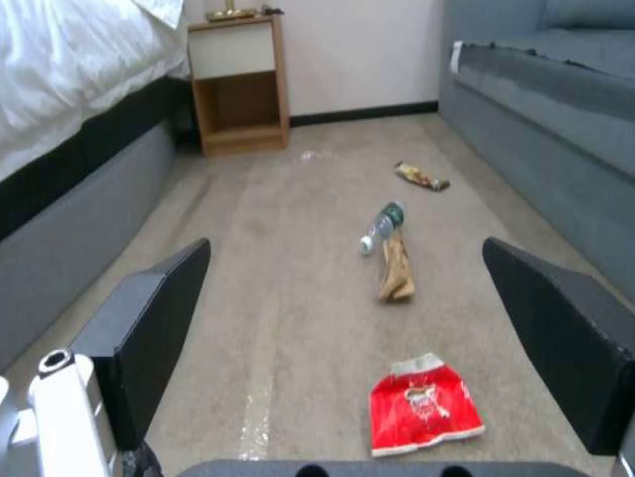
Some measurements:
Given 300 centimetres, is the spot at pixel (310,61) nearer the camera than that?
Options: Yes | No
Yes
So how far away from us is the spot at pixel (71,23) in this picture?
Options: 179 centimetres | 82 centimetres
82 centimetres
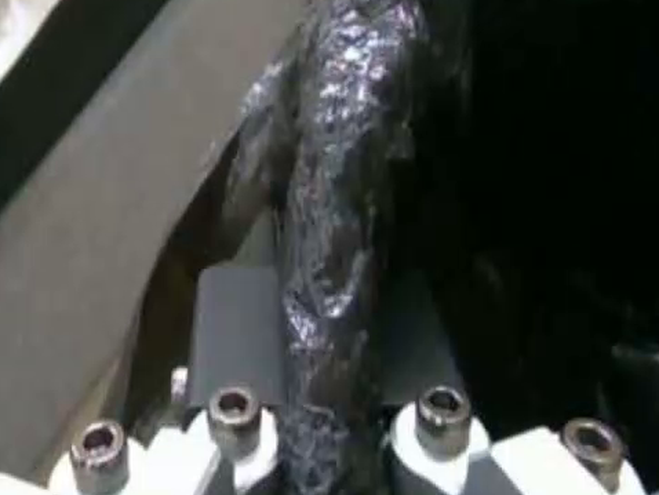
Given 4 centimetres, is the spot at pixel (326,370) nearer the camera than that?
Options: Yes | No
No
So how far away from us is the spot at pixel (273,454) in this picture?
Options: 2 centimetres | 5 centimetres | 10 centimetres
10 centimetres
